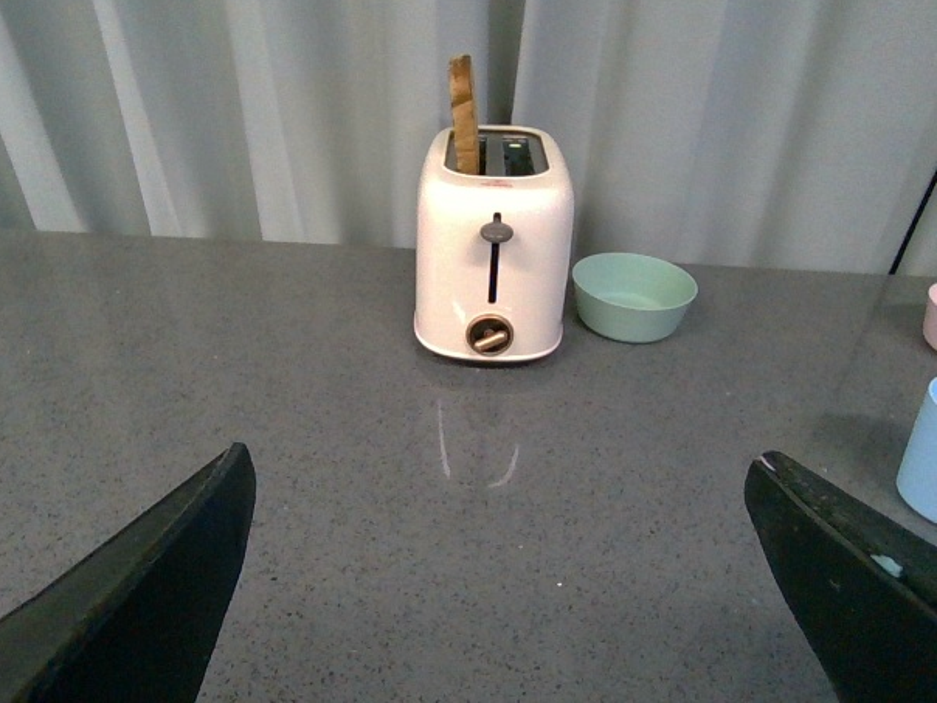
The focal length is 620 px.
How far is the cream toaster at 494,230 from my fingertips? Answer in a sentence.
The gap is 36.9 cm.
